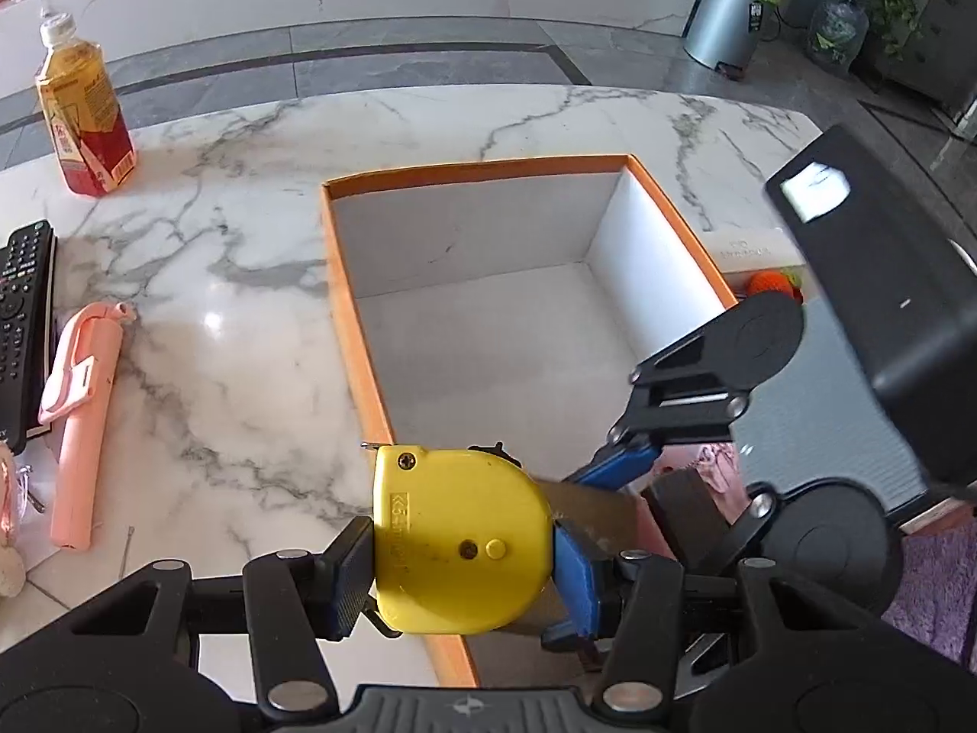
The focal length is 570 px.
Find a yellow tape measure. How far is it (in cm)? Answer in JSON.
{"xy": [463, 540], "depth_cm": 14.4}
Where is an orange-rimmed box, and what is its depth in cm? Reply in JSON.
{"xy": [497, 295], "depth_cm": 42.0}
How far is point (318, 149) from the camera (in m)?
0.49
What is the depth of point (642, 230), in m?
0.37
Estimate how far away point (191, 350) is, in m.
0.37
